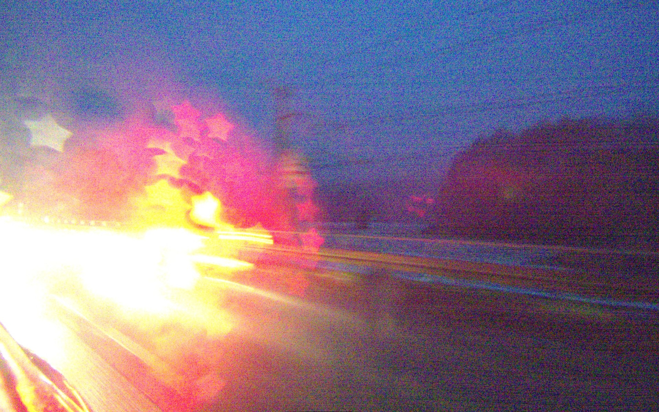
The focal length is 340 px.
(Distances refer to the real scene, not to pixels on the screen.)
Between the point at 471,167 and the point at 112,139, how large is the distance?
64.6 metres

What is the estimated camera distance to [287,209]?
1152 cm

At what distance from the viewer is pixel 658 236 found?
24036 millimetres

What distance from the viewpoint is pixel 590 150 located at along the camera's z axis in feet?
132

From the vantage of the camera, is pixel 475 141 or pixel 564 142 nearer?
pixel 564 142

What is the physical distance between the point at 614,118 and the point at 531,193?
1450 centimetres

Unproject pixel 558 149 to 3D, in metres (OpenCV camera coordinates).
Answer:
(27.95, -6.41, 40.94)

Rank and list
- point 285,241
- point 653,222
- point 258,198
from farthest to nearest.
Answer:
point 653,222 > point 258,198 > point 285,241

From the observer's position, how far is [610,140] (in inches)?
1454

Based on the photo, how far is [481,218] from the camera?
59.7 m

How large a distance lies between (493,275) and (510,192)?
103 ft

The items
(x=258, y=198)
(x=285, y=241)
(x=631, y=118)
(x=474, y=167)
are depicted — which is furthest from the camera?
(x=474, y=167)

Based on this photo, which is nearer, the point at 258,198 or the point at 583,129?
the point at 258,198

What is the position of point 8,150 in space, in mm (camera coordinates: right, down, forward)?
(-2797, -463, 3032)

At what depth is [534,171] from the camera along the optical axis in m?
43.2

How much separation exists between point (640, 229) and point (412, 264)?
16.1 m

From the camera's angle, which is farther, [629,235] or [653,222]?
[653,222]

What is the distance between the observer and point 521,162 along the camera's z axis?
46974 mm

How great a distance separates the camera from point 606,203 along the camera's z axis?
25.4 metres

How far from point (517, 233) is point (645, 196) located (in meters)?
27.6

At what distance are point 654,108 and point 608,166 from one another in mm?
11898

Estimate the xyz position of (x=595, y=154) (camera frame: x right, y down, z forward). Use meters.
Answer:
(28.93, -5.22, 36.52)

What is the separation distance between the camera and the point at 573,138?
1598 inches
